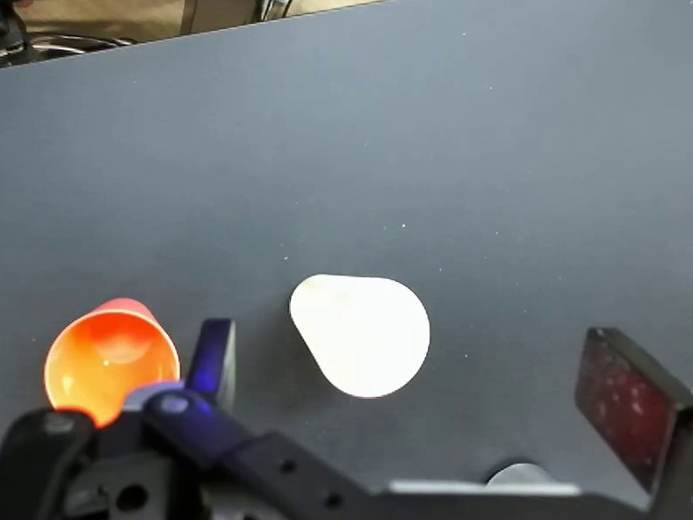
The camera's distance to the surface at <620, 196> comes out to 711 mm.
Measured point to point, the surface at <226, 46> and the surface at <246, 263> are 197 mm apart.
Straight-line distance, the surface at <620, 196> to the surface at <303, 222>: 345 mm.
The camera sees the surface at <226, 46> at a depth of 575 mm.
